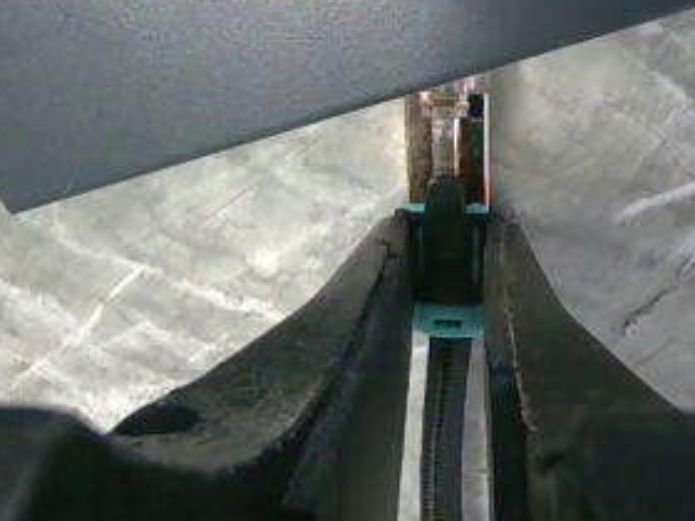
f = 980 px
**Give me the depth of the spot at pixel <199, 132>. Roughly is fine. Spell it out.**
Twelve centimetres

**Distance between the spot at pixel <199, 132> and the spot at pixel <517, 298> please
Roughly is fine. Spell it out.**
Five centimetres

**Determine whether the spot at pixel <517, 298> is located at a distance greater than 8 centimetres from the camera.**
Yes

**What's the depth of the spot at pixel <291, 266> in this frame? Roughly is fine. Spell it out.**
Sixteen centimetres

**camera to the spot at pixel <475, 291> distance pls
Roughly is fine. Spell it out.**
Fifteen centimetres

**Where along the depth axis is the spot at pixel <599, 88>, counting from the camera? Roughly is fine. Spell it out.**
Thirteen centimetres

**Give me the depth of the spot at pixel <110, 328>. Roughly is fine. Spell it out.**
Eighteen centimetres

